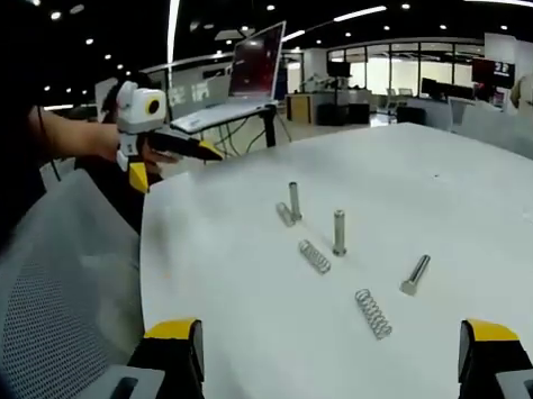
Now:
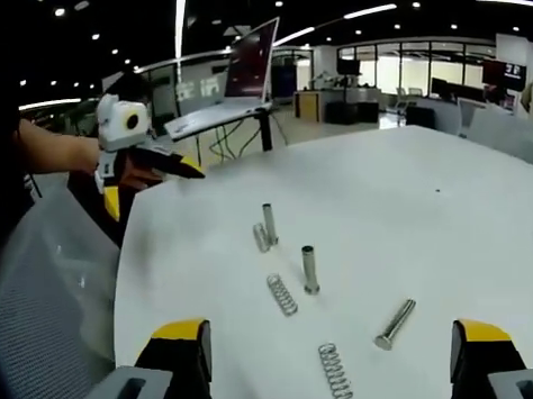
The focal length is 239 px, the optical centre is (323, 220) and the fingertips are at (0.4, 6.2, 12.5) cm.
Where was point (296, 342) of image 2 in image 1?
[333, 293]
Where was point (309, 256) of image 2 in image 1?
[340, 221]
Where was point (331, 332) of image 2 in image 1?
[362, 283]
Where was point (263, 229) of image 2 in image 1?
[287, 207]
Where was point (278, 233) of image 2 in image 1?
[300, 211]
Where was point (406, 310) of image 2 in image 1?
[423, 262]
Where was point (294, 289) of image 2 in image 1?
[324, 251]
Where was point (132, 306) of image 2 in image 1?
[156, 285]
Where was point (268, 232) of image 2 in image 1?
[292, 209]
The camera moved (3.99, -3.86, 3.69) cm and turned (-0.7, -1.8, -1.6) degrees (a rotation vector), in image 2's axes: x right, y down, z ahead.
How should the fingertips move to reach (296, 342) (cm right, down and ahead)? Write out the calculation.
Match in image 1: (333, 293)
Lens distortion: too large to triangulate
Estimated depth: about 19.5 cm
Right of the camera: about -2.4 cm
Down from the camera: about 11.0 cm
Offset = (right, down, depth) - fingertips = (-2.4, 11.0, 19.5) - (0.4, 6.2, 12.5) = (-2.8, 4.8, 7.0) cm
Between the fingers? no
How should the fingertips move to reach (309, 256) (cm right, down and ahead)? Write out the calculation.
Match in image 1: (340, 221)
Lens distortion: small
Corrected for the turn = (340, 221) rotated by (0.7, 1.8, 1.6) degrees = (348, 219)
Shift in x = 348 - 309 = 39 px
Pixels from centre = 348 - 323 = 25 px
Depth = (focal length * move right - pixels from centre * move ahead) / shift = (239 * 3.99 - 25 * 3.69) / 39 = (953.61 - 92.25) / 39 = 861.36 / 39 = 22.1 cm
Right of the camera = (x - centre x) * depth / focal length = (309 - 323) * 22.1 / 239 = -1.3 cm
Down from the camera = (y - centre y) * depth / focal length = (256 - 220) * 22.1 / 239 = 3.3 cm
Offset = (right, down, depth) - fingertips = (-1.3, 3.3, 22.1) - (0.4, 6.2, 12.5) = (-1.7, -2.9, 9.6) cm
Between the fingers? no
